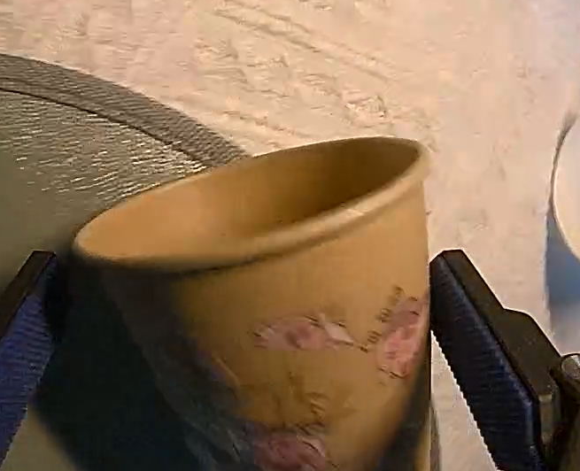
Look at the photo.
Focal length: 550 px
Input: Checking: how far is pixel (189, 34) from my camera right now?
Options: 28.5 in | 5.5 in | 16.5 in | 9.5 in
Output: 5.5 in
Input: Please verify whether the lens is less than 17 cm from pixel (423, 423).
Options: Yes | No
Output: Yes
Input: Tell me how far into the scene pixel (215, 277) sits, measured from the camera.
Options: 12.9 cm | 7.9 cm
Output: 7.9 cm
